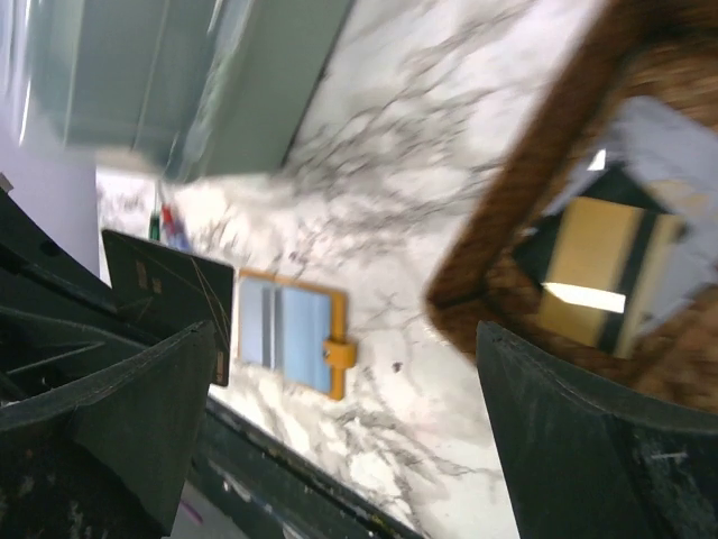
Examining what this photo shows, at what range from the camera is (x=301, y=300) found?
1.388ft

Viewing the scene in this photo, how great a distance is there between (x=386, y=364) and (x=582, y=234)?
18.9 cm

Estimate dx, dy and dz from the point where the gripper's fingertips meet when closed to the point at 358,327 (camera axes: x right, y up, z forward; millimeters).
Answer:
(2, -29, 243)

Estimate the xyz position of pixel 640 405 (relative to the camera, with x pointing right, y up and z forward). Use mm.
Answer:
(48, -23, 74)

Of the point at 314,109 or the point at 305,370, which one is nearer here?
the point at 314,109

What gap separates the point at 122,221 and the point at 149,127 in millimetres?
439

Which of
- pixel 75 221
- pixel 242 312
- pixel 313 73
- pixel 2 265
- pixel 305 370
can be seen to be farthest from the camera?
pixel 75 221

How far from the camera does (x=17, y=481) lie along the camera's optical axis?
6.2cm

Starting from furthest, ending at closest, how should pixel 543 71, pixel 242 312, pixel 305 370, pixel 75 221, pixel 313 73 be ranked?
pixel 75 221
pixel 242 312
pixel 305 370
pixel 313 73
pixel 543 71

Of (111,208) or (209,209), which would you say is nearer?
(209,209)

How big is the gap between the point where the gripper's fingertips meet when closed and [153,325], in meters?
0.10

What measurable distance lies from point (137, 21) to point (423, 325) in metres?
0.28

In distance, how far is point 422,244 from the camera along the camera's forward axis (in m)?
0.34

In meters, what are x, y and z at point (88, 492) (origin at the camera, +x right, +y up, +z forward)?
(-0.049, -0.039, 0.077)

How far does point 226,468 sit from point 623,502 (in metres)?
0.59

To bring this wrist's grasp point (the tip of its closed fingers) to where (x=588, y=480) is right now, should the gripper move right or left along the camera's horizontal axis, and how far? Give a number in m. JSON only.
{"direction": "right", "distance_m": 0.043}

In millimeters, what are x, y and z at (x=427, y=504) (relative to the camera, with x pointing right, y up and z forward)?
(54, -193, 363)

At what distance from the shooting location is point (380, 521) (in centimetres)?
40.0

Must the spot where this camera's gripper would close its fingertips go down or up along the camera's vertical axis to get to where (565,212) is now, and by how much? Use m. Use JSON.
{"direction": "up", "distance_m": 0.056}

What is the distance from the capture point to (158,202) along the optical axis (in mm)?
608

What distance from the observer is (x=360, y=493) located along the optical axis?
0.41m

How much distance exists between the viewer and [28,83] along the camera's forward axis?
262 mm

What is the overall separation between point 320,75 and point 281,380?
1.005 ft

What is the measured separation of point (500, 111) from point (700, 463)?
0.28 m

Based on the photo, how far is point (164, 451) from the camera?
0.11 meters

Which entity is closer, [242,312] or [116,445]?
[116,445]

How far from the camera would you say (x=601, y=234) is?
253mm
